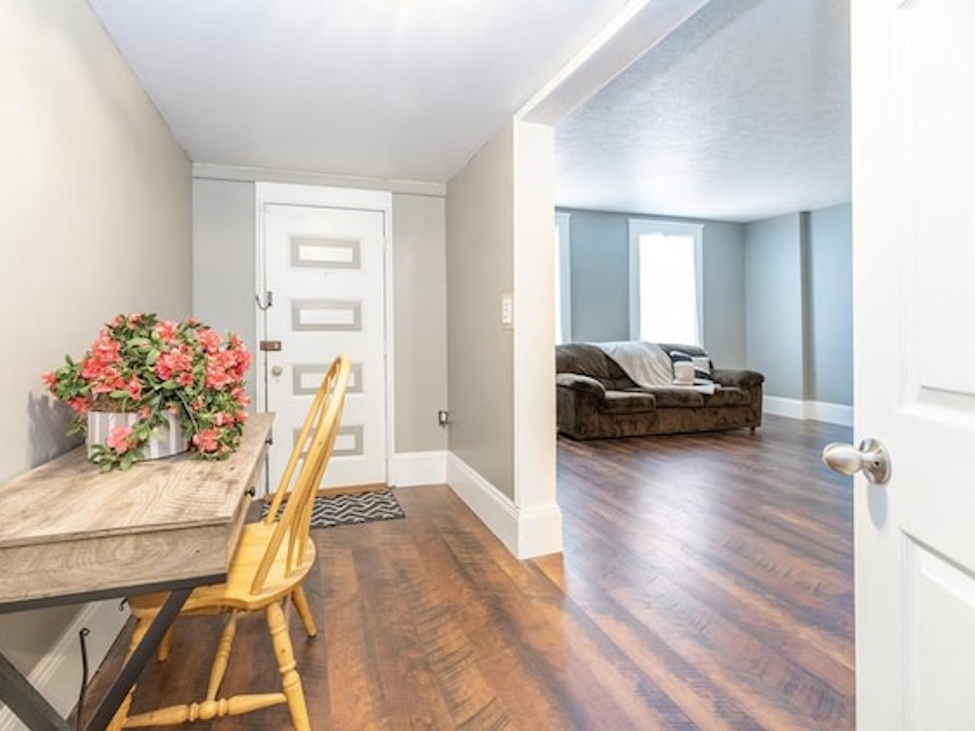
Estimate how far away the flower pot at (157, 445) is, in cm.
113.1
